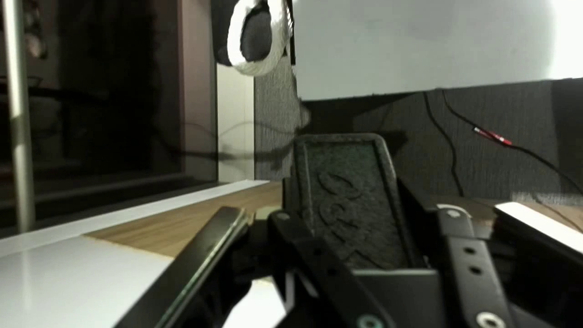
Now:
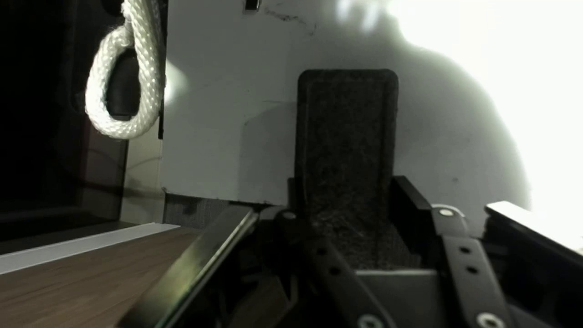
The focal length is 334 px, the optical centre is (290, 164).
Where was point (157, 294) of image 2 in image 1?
on the gripper
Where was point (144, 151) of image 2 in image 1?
[231, 116]
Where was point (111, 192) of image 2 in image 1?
[208, 157]
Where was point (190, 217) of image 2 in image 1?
[277, 172]
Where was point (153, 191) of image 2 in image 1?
[243, 152]
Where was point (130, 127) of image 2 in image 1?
[263, 67]
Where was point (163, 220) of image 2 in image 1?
[254, 177]
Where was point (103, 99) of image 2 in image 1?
[239, 49]
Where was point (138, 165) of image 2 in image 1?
[228, 131]
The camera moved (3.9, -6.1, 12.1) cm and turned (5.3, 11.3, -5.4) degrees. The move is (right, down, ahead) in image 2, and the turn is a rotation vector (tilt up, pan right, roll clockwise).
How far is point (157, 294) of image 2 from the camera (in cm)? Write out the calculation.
In image 1: it moves with the camera, so can't triangulate
Estimated depth ~ 8.5 cm
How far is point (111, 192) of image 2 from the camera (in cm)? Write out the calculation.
In image 1: (208, 157)
Lens distortion: small
Corrected for the turn = (208, 157) rotated by (-5.3, -11.3, 5.4) degrees = (133, 177)
Disparity in x = 133 - 111 = 22 px
Pixels from centre = 133 - 290 = -157 px
Depth = (focal length * move right - pixels from centre * move ahead) / disparity = (334 * 3.9 - (-157) * 12.1) / 22 = (1302.6 - (-1899.7)) / 22 = 3202.3 / 22 = 145.6 cm
